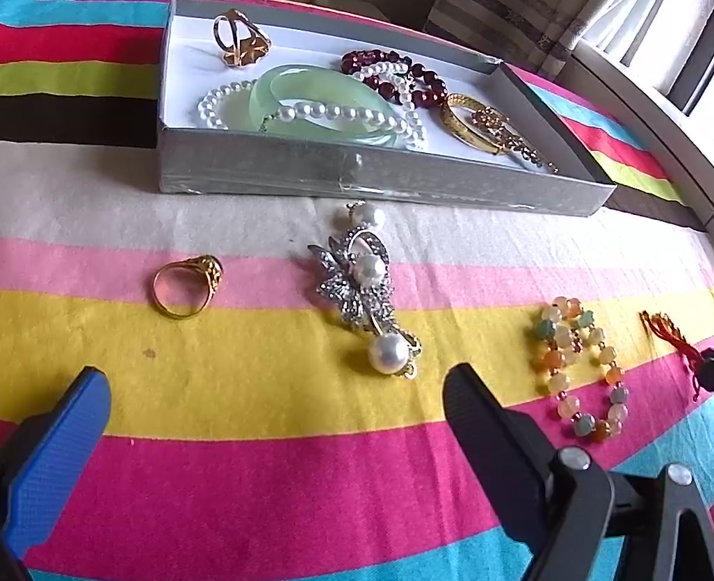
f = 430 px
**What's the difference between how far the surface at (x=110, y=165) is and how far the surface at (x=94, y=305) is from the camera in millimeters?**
approximately 36 mm

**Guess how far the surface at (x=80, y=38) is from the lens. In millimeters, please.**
approximately 211 mm

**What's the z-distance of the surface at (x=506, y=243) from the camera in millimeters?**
approximately 220 mm

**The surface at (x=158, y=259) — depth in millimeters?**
approximately 140 mm

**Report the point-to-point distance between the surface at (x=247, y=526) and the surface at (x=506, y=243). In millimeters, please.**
approximately 182 mm

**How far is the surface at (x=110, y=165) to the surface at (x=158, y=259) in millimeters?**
approximately 58 mm

